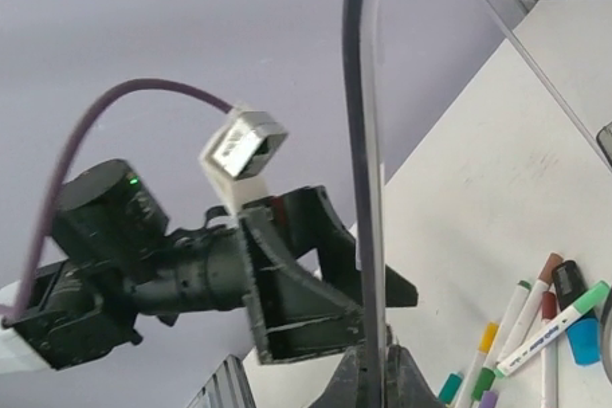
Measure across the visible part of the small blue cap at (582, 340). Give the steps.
Actual size ≈ 3.8 cm
Edge pixels: (581, 319), (585, 366)
Size in pixels = √((585 - 581)² + (366 - 319)²) = 47 px
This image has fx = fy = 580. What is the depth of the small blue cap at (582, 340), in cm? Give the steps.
Depth = focal length · actual size / size in pixels = 580 · 3.8 / 47 = 46.9 cm
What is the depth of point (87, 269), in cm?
40.1
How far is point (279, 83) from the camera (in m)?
0.78
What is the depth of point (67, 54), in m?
0.68
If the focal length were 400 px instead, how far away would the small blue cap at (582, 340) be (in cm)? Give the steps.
Depth = focal length · actual size / size in pixels = 400 · 3.8 / 47 = 32.3 cm
